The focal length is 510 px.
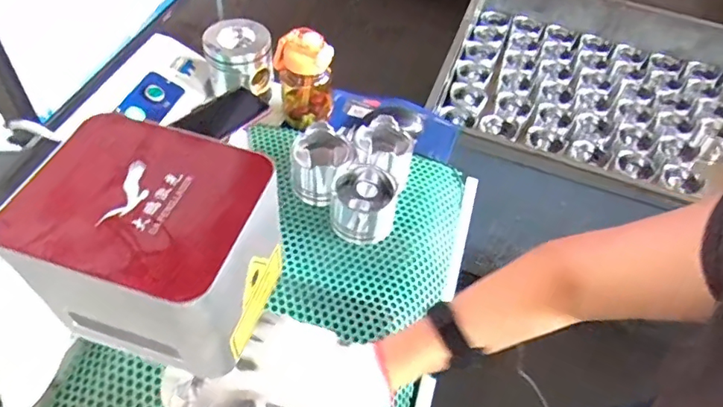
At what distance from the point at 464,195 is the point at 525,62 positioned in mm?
748

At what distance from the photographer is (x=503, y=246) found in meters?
1.293

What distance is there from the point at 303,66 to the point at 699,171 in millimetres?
1012

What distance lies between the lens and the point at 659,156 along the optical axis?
4.167 ft

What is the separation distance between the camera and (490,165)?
3.642ft

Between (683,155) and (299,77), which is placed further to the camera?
(683,155)

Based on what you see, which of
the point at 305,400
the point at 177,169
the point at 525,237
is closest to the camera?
the point at 177,169

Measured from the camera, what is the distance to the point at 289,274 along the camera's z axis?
2.329 ft

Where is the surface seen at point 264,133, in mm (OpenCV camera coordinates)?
(-165, -119, 883)

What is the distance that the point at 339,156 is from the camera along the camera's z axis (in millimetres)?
773

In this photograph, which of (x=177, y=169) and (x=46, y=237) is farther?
(x=177, y=169)

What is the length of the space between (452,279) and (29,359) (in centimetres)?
53.8

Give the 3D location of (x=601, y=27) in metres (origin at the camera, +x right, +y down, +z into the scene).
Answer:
(0.752, -0.549, 1.611)

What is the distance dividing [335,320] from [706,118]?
124.5 cm

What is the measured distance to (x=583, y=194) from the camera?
1.088m

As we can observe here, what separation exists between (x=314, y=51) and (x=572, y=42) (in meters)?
1.048

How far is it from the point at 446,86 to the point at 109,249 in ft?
3.743

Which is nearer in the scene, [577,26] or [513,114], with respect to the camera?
[513,114]

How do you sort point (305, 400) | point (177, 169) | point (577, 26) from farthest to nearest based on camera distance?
point (577, 26)
point (305, 400)
point (177, 169)

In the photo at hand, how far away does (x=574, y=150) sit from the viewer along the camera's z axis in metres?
1.272

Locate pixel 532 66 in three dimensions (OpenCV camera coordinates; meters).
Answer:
(0.487, -0.389, 1.465)

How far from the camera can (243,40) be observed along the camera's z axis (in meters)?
0.901

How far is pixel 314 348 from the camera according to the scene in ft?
1.585
